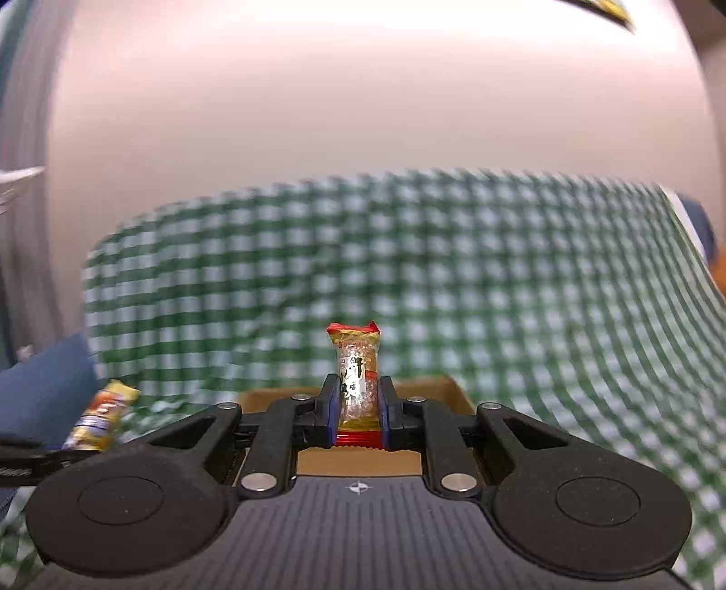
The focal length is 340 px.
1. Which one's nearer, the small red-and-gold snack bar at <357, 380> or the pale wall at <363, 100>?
small red-and-gold snack bar
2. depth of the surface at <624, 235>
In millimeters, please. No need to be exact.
674
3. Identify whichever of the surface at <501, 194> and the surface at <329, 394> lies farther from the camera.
surface at <501, 194>
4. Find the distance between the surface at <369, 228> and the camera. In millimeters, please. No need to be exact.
669
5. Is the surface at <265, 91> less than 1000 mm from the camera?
Yes.
